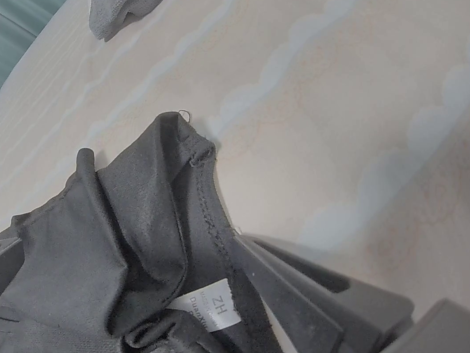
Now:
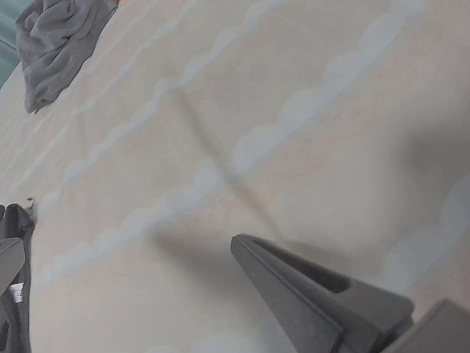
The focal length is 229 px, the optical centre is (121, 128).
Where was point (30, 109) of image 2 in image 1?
[105, 29]
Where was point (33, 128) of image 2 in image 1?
[118, 48]
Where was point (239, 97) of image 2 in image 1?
out of view
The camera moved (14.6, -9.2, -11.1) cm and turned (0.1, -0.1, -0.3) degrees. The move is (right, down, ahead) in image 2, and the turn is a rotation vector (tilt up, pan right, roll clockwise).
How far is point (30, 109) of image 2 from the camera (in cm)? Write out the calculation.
Same point in image 1: (105, 29)
Lens distortion: too large to triangulate
Depth ≈ 39.0 cm
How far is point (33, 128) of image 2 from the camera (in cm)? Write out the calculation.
Same point in image 1: (118, 48)
Lens distortion: small
Without the rotation = (118, 48) rotated by (-0.1, 0.1, 0.3) degrees = (119, 48)
Shift in x = 119 - 33 = 86 px
Pixels from centre = 119 - 121 = -2 px
Depth = (focal length · move right - pixels from centre · move ahead) / shift = (229 · 14.6 - (-2) · (-11.1)) / 86 = (3343.4 - 22.2) / 86 = 3321.2 / 86 = 38.6 cm
